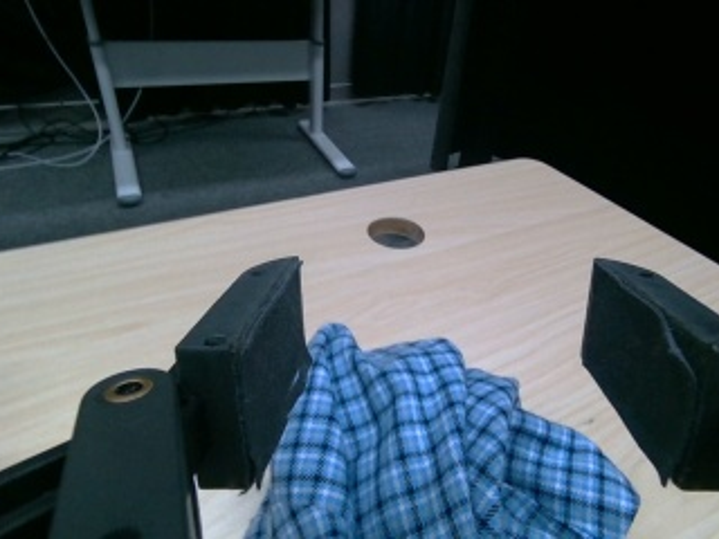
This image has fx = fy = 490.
**I'd like the distance from the camera to pixel (138, 360).**
30 centimeters

**Guess how far pixel (592, 414) is from the lens.**
28 centimeters

**Is pixel (290, 488) more remote from the camera than pixel (612, 297)? Reply YES or NO.**
YES

**Need depth of pixel (663, 194) from the camera.**
94 centimeters

**Compute the depth of pixel (499, 113) in camera coordinates.**
140 centimeters

**What distance is pixel (290, 140) from the camera at?**
213 centimeters

